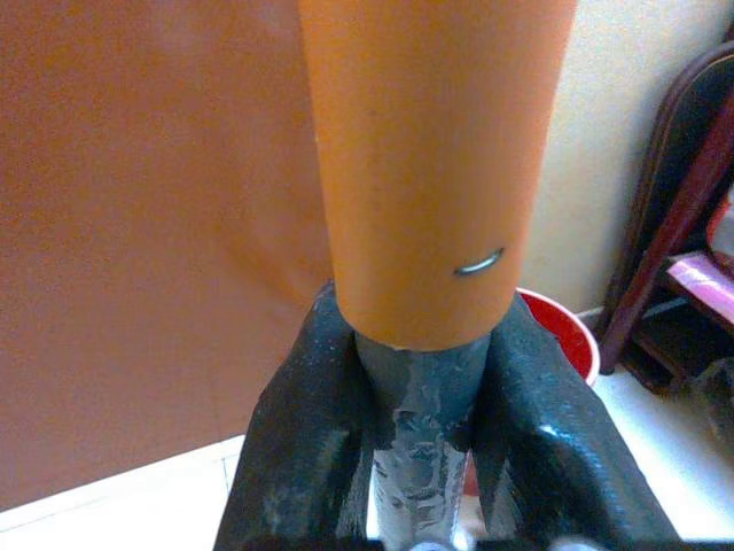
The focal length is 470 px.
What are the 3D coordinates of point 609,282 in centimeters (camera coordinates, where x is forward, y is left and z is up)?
(102.6, -51.9, -1.1)

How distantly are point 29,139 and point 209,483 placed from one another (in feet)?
1.951

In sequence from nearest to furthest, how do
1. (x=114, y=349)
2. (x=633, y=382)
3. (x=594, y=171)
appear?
(x=114, y=349) → (x=594, y=171) → (x=633, y=382)

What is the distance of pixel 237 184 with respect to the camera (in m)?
0.577

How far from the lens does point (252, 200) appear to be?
23.52 inches

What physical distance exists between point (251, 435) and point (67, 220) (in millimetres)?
582

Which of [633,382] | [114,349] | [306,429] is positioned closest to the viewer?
[306,429]

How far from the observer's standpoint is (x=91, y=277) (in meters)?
0.584

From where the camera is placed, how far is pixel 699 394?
0.910 m

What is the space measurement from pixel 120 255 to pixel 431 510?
590mm

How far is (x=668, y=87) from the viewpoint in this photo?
735mm

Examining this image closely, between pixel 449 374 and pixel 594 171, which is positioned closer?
pixel 449 374

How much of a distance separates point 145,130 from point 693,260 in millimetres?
842

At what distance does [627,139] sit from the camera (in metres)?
0.778

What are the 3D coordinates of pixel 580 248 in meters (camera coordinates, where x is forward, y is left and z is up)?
(0.916, -0.407, 0.057)

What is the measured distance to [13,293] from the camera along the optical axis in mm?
560

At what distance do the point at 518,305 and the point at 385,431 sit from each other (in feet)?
0.100

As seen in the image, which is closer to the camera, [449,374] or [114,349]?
[449,374]

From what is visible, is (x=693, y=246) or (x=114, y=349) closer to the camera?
(x=114, y=349)

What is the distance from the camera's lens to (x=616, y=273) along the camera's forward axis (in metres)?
0.972

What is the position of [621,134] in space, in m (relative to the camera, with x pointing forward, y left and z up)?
(0.766, -0.407, 0.235)

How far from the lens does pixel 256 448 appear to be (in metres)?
0.060
